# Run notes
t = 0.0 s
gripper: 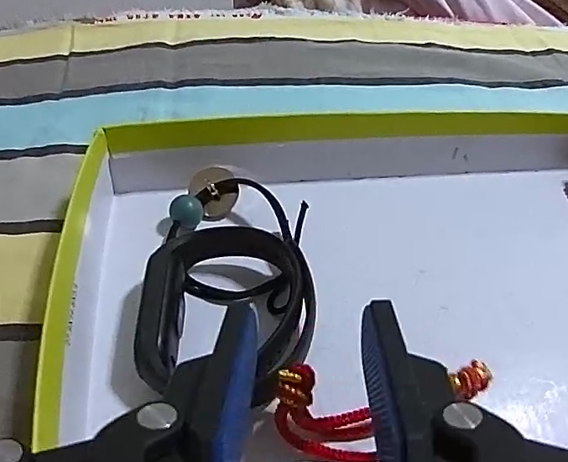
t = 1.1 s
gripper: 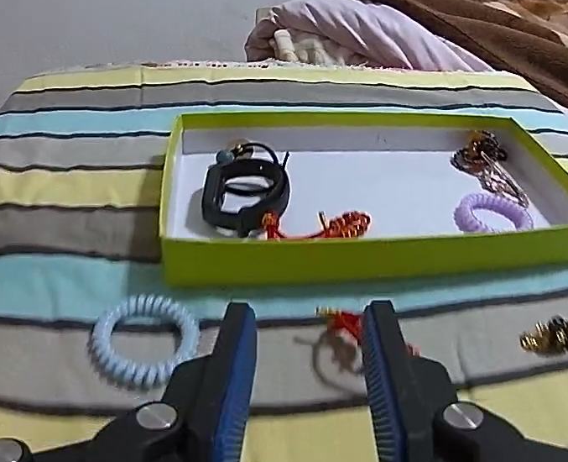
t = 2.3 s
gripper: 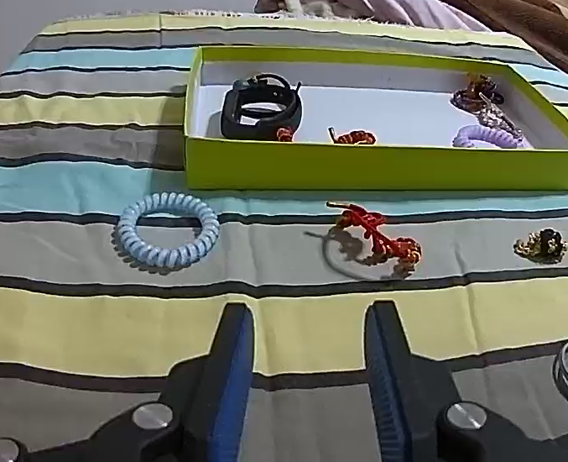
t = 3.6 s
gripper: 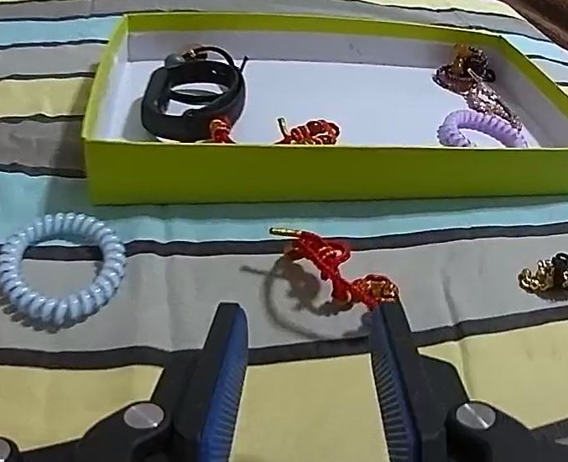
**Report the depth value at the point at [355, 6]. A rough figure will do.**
44cm

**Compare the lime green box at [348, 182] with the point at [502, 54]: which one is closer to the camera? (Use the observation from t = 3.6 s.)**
The lime green box at [348, 182]

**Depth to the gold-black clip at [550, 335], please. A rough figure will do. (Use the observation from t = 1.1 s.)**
25cm

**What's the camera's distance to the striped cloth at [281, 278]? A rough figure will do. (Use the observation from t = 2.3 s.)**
25cm

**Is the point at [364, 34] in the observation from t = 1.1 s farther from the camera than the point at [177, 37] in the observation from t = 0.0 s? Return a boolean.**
True

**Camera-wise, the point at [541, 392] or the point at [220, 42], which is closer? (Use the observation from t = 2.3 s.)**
The point at [541, 392]

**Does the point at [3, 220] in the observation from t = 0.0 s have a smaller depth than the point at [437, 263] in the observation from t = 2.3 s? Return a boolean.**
True

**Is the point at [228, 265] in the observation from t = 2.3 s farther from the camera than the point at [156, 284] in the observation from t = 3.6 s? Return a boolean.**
True

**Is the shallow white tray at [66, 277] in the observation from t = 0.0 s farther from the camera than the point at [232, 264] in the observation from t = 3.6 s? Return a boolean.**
False

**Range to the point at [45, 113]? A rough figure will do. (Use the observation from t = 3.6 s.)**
27cm

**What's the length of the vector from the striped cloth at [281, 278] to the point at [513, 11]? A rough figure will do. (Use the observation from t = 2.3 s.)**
72cm

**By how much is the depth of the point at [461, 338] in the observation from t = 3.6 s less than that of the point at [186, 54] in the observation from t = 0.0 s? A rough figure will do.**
11cm

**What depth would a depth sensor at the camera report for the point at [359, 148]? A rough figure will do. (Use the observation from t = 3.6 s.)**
22cm

